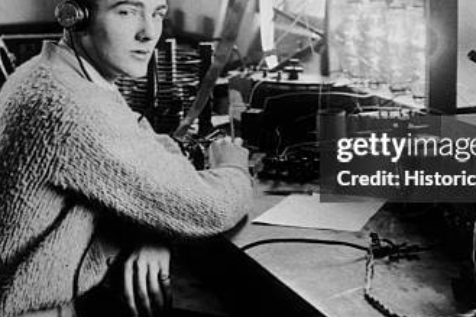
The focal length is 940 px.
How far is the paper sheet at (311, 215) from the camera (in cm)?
178.1
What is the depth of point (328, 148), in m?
1.995
